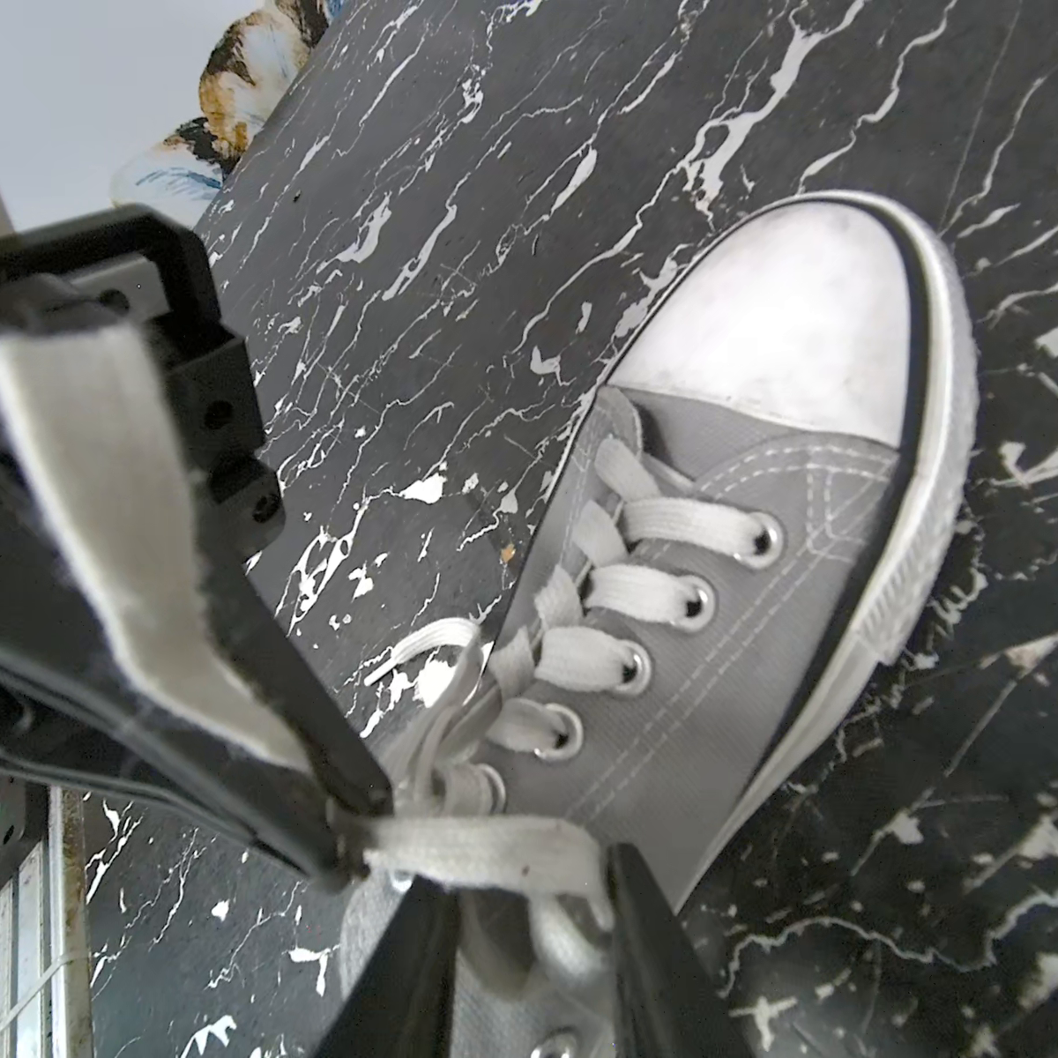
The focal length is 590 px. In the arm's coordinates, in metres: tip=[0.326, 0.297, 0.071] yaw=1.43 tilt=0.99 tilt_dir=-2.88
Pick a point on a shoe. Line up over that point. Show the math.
Shoe: pixel (744, 534)
Spot straight below the gripper: (565, 879)
Error right in the picture ≈ 0.033 m
Error up in the picture ≈ 0.052 m
Picture right, in the arm's axes = (cos(yaw), sin(yaw)) = (cos(1.43), sin(1.43)) = (0.140, 0.990)
Picture up, in the arm's axes = (-sin(yaw), cos(yaw)) = (-0.990, 0.140)
Move = error right × picture right + error up × picture up = 0.033 × (0.140, 0.990) + 0.052 × (-0.990, 0.140) = (-0.047, 0.040) m
New position = tip + move = (0.326, 0.297) + (-0.047, 0.040) = (0.279, 0.337) m
Distance to move = √((-0.047)² + 0.040²) = 0.062 m
Lined up already (within 0.02 m)? 0.062 ≥ 0.02, so no
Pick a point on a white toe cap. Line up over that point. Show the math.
White toe cap: pixel (779, 336)
Spot straight below the gripper: (565, 879)
Error right in the picture ≈ 0.045 m
Error up in the picture ≈ 0.091 m
Picture right, in the arm's axes = (cos(yaw), sin(yaw)) = (cos(1.43), sin(1.43)) = (0.140, 0.990)
Picture up, in the arm's axes = (-sin(yaw), cos(yaw)) = (-0.990, 0.140)
Move = error right × picture right + error up × picture up = 0.045 × (0.140, 0.990) + 0.091 × (-0.990, 0.140) = (-0.084, 0.057) m
New position = tip + move = (0.326, 0.297) + (-0.084, 0.057) = (0.242, 0.354) m
Distance to move = √((-0.084)² + 0.057²) = 0.102 m
Lined up already (within 0.02 m)? 0.102 ≥ 0.02, so no
